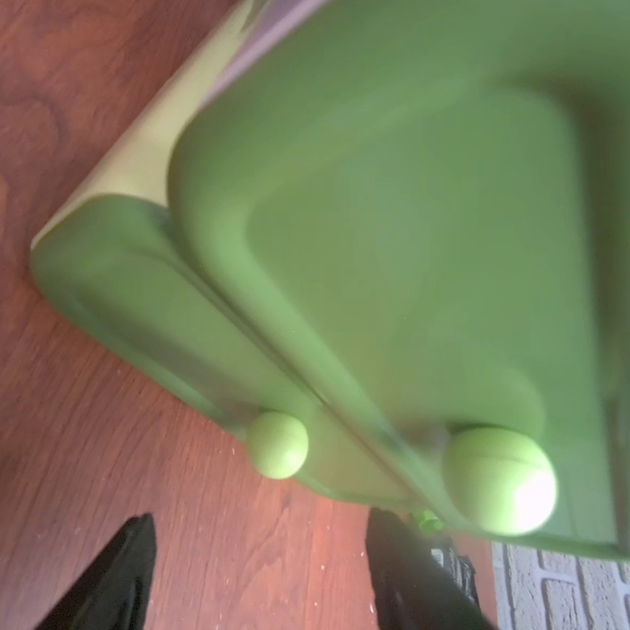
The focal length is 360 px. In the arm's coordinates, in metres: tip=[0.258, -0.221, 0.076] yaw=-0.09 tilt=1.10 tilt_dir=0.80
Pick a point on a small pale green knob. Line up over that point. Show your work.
Small pale green knob: at (500, 475)
Spot straight below the gripper: (136, 494)
Gap right in the picture ≈ 0.014 m
Gap up in the picture ≈ 0.012 m
Picture right, in the arm's axes = (cos(yaw), sin(yaw)) = (cos(-0.09), sin(-0.09)) = (0.996, -0.090)
Picture up, in the arm's axes = (-sin(yaw), cos(yaw)) = (0.090, 0.996)
Move = gap right × picture right + gap up × picture up = 0.014 × (0.996, -0.090) + 0.012 × (0.090, 0.996) = (0.015, 0.011) m
Goal = tip + move = (0.258, -0.221) + (0.015, 0.011) = (0.273, -0.210) m
Length of the move = √(0.015² + 0.011²) = 0.019 m
Lined up before moving (within 0.02 m)? 0.019 < 0.02, so yes
